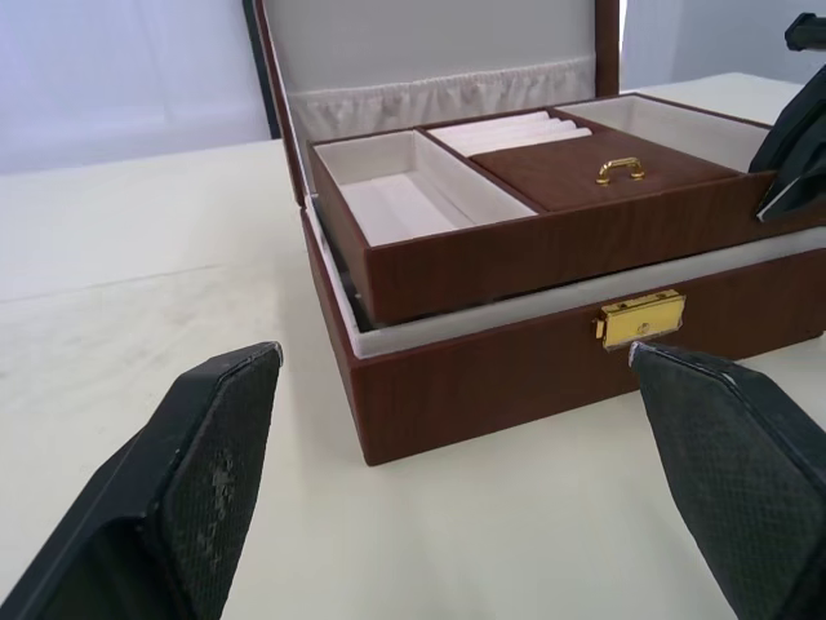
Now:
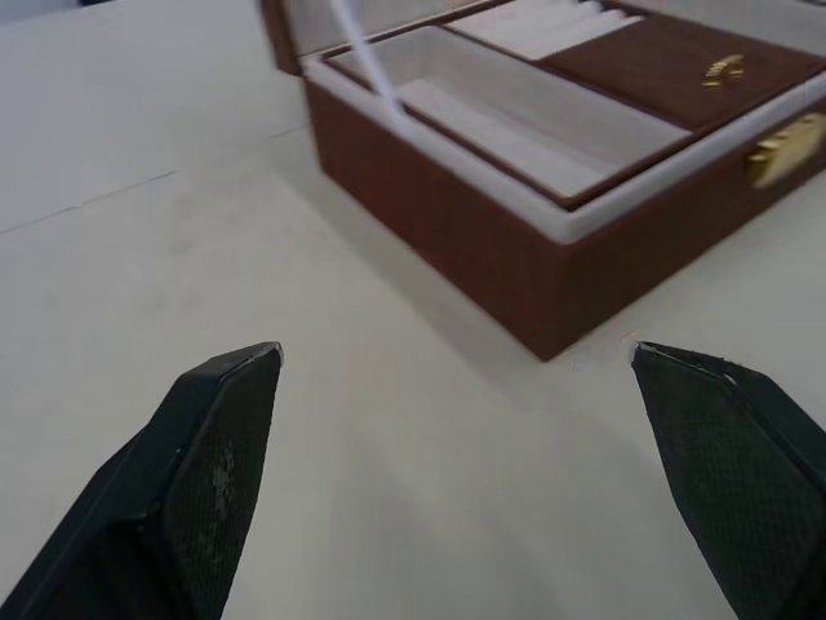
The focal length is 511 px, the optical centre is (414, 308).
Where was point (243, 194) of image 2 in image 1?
[245, 289]
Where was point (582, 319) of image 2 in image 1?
[407, 435]
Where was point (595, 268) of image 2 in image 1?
[408, 388]
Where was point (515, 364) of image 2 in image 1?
[345, 462]
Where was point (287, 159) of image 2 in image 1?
[293, 268]
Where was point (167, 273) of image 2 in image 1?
[156, 337]
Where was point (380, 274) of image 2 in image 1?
[297, 368]
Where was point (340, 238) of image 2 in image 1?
[288, 335]
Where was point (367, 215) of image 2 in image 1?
[321, 321]
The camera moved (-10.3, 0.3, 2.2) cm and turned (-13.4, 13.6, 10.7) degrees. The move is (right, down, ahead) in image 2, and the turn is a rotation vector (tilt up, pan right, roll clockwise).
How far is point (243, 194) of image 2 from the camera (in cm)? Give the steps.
Same point in image 1: (245, 289)
Lens distortion: small
Corrected for the turn = (245, 289) rotated by (13.4, -13.6, -10.7) degrees = (75, 206)
Parallax in x = 75 - 243 = -168 px
Pixels from centre = 75 - 414 = -339 px
Depth = (focal length × move right - pixels from centre × move ahead) / parallax = (511 × (-10.3) - (-339) × 2.2) / (-168) = (-5263.3 - (-745.8)) / (-168) = -4517.5 / (-168) = 26.9 cm
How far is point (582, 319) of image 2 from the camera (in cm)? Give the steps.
Same point in image 1: (407, 435)
Lens distortion: small
Corrected for the turn = (407, 435) rotated by (13.4, -13.6, -10.7) degrees = (298, 325)
Parallax in x = 298 - 582 = -284 px
Pixels from centre = 298 - 414 = -116 px
Depth = (focal length × move right - pixels from centre × move ahead) / parallax = (511 × (-10.3) - (-116) × 2.2) / (-284) = (-5263.3 - (-255.2)) / (-284) = -5008.1 / (-284) = 17.6 cm
